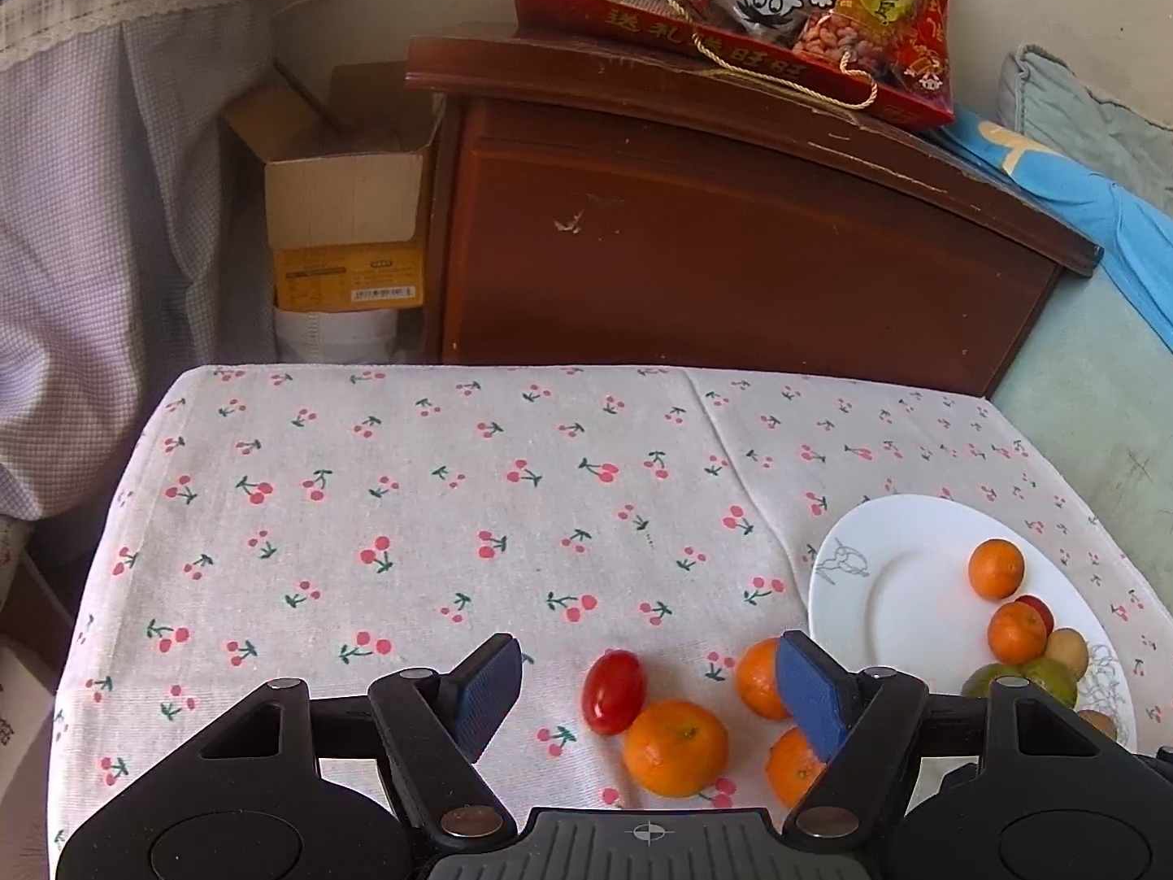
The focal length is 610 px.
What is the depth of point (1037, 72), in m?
0.449
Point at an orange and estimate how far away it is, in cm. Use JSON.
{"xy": [675, 745], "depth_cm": 17.0}
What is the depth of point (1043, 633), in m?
0.237
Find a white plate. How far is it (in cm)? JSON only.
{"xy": [892, 598], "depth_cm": 25.7}
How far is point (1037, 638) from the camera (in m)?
0.233
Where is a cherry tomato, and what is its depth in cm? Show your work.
Pixel: (616, 679)
Edges: (582, 692), (645, 692)
Size in pixels = 645 - 582 = 63 px
Physical size ≈ 2.1 cm
Distance from the camera = focal length * physical size / size in pixels = 610 * 2.1 / 63 = 20.3 cm
